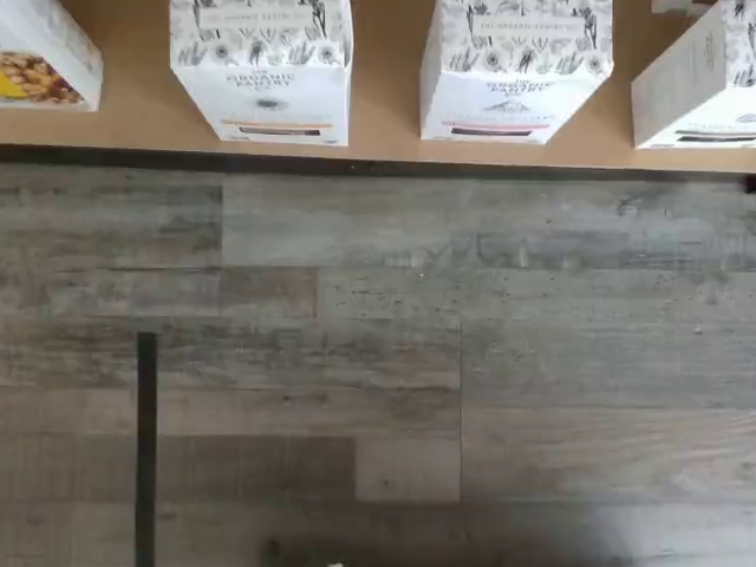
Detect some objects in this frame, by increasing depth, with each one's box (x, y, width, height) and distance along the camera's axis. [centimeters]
1. white cereal box: [421, 0, 192, 144]; 49.8 cm
2. white cereal box: [170, 0, 183, 145]; 50.0 cm
3. white cereal box: [632, 0, 124, 149]; 54.0 cm
4. white cereal box: [0, 0, 103, 111]; 55.2 cm

